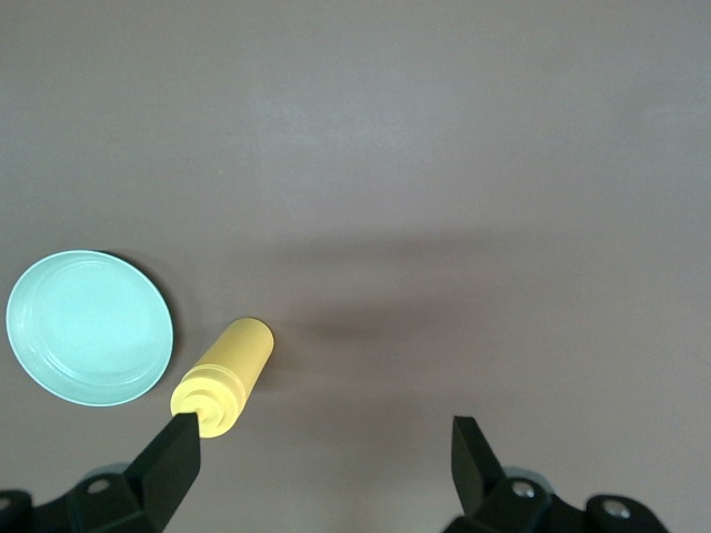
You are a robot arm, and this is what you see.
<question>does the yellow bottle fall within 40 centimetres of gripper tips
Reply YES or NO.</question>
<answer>YES</answer>
